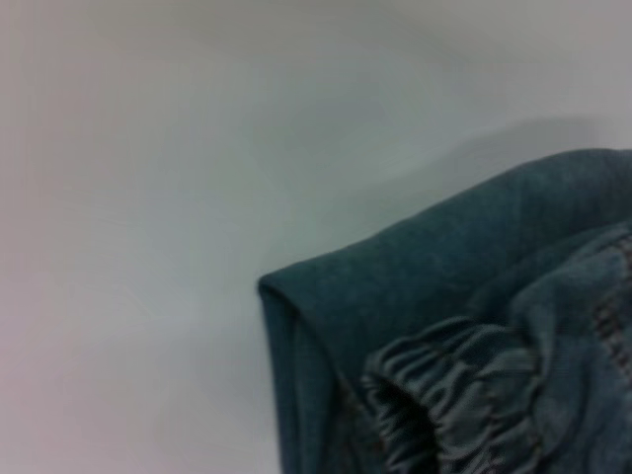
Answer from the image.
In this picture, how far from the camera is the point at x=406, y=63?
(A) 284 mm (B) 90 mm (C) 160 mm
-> (A) 284 mm
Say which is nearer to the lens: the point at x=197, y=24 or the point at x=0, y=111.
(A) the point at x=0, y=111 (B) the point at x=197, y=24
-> (A) the point at x=0, y=111
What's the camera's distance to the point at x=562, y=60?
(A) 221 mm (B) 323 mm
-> (B) 323 mm
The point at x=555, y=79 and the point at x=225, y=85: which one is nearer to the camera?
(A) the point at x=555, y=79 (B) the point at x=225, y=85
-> (B) the point at x=225, y=85
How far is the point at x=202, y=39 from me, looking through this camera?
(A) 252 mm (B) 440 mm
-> (A) 252 mm
